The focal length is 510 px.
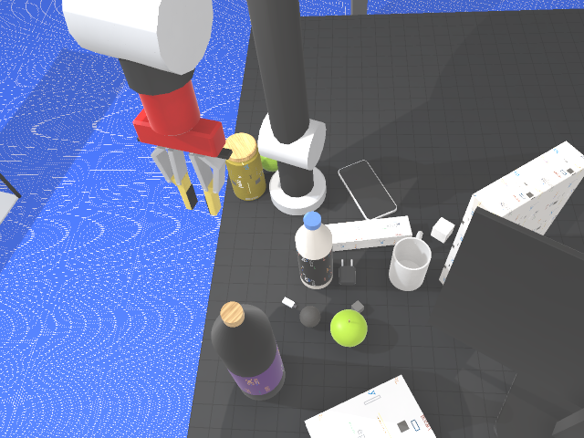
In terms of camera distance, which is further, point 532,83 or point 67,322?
point 67,322

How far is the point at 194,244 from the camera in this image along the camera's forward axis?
203.9 centimetres

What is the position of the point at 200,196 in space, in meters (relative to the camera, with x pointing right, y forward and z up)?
(-0.393, 2.163, 0.096)

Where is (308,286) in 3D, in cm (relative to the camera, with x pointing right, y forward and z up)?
(3.4, 100.8, -13.4)

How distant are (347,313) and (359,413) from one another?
17.1cm

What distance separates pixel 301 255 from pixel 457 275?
1.022 feet

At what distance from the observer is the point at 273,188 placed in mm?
1109

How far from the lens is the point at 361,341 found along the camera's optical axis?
0.920m

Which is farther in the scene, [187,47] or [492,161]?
[492,161]

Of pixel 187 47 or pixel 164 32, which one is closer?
pixel 164 32

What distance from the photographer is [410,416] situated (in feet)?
2.781

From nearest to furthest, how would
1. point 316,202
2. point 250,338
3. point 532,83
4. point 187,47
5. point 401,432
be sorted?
point 187,47 < point 250,338 < point 401,432 < point 316,202 < point 532,83

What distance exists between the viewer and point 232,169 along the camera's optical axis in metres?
1.044

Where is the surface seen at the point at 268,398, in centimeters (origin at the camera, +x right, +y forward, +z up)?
(-4.2, 90.2, -32.0)

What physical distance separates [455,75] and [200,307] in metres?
1.193

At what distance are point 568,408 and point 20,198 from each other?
2.202 metres

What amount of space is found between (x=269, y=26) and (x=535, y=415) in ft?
2.489

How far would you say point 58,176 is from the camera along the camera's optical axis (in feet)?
7.487

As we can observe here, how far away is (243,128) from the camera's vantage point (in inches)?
49.52

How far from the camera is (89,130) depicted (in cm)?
241.9

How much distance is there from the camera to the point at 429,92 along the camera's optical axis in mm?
1275

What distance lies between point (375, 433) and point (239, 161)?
56.1 centimetres

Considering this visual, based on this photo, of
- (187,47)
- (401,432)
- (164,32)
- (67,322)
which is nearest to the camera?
(164,32)
